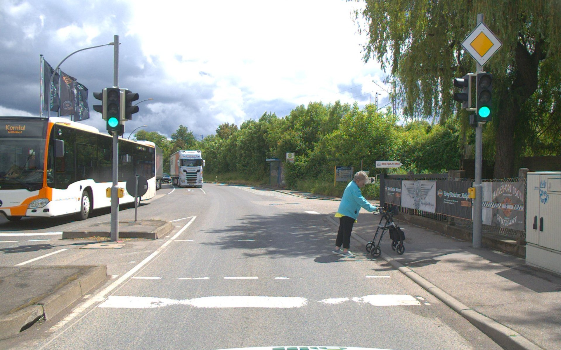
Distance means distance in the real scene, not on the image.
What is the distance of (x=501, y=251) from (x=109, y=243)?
770 centimetres

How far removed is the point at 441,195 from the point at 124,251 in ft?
24.7

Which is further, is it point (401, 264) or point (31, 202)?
point (31, 202)

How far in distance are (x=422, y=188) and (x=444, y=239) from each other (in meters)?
3.07

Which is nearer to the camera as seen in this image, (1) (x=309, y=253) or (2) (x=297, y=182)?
(1) (x=309, y=253)

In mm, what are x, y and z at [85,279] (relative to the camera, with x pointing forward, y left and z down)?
(5953, 2519, 1290)

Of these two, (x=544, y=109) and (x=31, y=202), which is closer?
(x=31, y=202)

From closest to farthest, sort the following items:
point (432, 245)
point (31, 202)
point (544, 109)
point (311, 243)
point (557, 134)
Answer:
point (432, 245)
point (311, 243)
point (31, 202)
point (544, 109)
point (557, 134)

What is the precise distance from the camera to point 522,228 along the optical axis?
8.09 m

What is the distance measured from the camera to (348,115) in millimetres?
37014

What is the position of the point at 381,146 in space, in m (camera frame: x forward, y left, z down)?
(38.07, -7.80, -1.97)

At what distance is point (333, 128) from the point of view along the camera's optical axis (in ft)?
134

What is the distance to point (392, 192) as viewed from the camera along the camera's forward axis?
1616 centimetres

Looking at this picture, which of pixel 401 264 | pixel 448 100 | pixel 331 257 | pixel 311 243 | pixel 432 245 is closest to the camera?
pixel 401 264

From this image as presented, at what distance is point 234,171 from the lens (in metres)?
79.2

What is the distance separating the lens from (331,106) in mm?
50460

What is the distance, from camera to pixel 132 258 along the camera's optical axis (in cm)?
834

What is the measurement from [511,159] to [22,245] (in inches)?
721

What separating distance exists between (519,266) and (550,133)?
17277mm

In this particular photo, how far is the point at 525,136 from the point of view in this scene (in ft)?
67.8

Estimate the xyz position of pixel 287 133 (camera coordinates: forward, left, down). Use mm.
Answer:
(47491, -229, -3690)

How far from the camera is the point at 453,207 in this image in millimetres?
10964

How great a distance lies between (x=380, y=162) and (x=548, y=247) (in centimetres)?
2701
